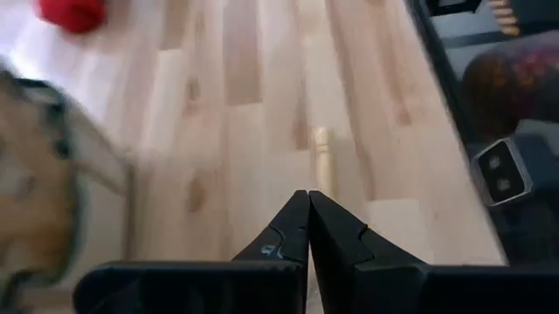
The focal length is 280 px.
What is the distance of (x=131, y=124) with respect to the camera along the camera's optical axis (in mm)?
321

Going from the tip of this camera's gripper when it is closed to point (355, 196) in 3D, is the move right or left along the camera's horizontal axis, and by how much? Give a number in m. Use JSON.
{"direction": "right", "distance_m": 0.059}

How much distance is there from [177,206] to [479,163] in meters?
0.29

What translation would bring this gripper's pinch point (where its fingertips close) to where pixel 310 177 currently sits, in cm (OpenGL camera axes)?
(1.8, 0.2, -16.4)

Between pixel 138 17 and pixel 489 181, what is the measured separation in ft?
1.55

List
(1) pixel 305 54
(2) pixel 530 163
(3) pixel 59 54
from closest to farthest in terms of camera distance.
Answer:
(2) pixel 530 163, (1) pixel 305 54, (3) pixel 59 54

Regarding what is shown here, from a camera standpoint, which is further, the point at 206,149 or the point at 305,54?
the point at 305,54

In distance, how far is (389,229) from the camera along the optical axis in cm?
24.6

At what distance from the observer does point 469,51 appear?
31.9cm

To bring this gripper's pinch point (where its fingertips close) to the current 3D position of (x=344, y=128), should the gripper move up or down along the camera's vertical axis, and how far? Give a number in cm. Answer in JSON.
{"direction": "up", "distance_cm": 5.1}

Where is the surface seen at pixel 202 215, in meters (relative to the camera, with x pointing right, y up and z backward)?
(-0.075, -0.054, -0.268)

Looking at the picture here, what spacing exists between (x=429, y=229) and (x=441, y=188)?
0.135ft

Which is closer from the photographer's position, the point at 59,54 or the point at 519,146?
the point at 519,146

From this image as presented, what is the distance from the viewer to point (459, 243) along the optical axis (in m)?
0.23

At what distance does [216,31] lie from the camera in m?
0.37

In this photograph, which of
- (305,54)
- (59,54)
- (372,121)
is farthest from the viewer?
(59,54)

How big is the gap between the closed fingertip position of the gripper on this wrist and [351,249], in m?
0.05

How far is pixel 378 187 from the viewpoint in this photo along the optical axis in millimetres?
262

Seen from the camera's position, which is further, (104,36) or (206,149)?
(104,36)

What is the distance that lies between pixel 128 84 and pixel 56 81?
4.14 inches

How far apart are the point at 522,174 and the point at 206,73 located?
329 millimetres

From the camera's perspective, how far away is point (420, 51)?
32.5cm

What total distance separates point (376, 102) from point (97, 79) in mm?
343

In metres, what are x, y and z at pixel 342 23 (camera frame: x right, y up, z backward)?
(0.078, 0.174, -0.358)

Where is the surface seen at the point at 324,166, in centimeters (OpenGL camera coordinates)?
(4.2, -0.7, -27.6)

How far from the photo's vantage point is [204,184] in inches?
11.06

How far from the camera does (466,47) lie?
0.32 m
